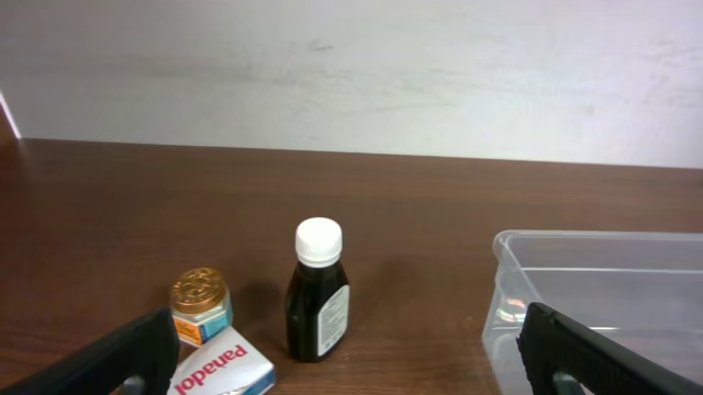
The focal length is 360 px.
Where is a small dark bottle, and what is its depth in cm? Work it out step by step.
Position in the image: (319, 289)
Edge pixels: (288, 289), (348, 289)
Size in pixels = 348 - 288 = 60 px
Physical size ~ 4.3 cm
Distance = focal length * physical size / size in pixels = 360 * 4.3 / 60 = 25.8 cm
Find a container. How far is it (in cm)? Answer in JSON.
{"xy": [616, 279], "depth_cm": 28.3}
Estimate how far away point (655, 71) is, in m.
0.563
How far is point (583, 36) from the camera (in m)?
0.538
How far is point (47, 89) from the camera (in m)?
0.575
